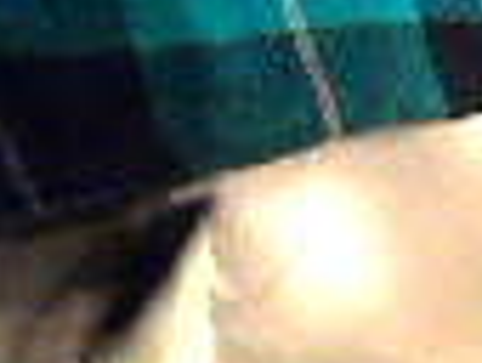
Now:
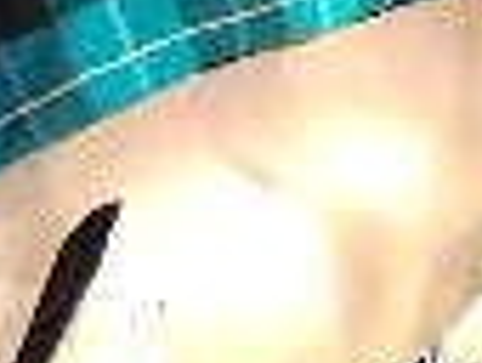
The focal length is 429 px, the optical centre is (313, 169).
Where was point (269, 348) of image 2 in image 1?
out of view
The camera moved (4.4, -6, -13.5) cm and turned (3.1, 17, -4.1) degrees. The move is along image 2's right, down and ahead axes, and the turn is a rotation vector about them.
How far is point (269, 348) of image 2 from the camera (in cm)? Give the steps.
In image 1: out of view, so can't triangulate
Estimated depth ≈ 25.5 cm
